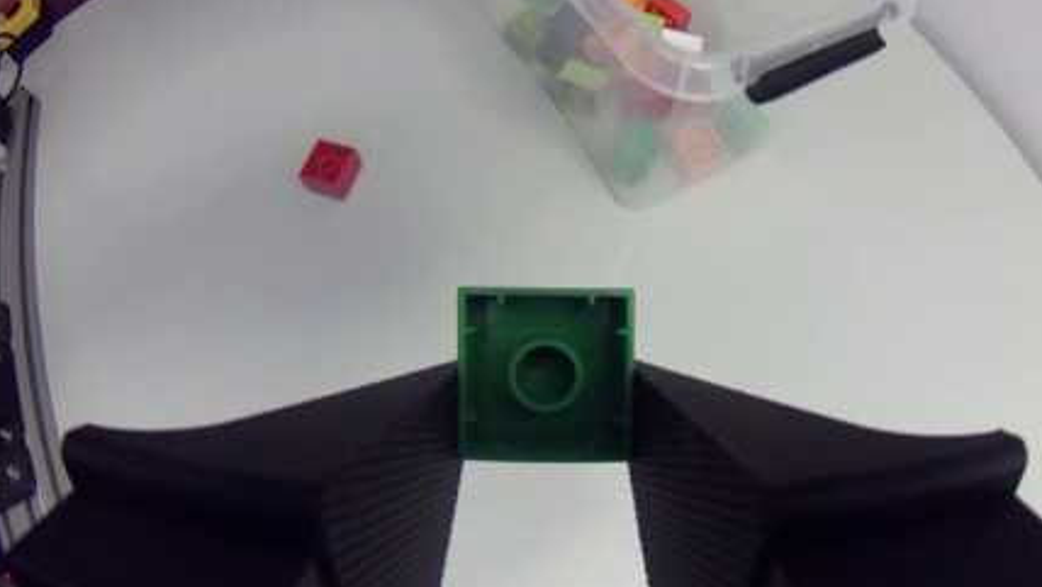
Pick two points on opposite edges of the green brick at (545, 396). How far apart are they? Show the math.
Actual size ~ 3.2 cm
Endpoints: (545, 291), (545, 461)
Size in pixels = 461 - 291 = 170 px
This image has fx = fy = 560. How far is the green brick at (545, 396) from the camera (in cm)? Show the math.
Depth = focal length * actual size / size in pixels = 560 * 3.2 / 170 = 10.5 cm
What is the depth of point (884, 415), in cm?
31.1
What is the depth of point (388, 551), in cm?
5.6
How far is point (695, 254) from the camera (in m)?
0.358
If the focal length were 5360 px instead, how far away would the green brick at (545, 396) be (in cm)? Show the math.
Depth = focal length * actual size / size in pixels = 5360 * 3.2 / 170 = 100.9 cm
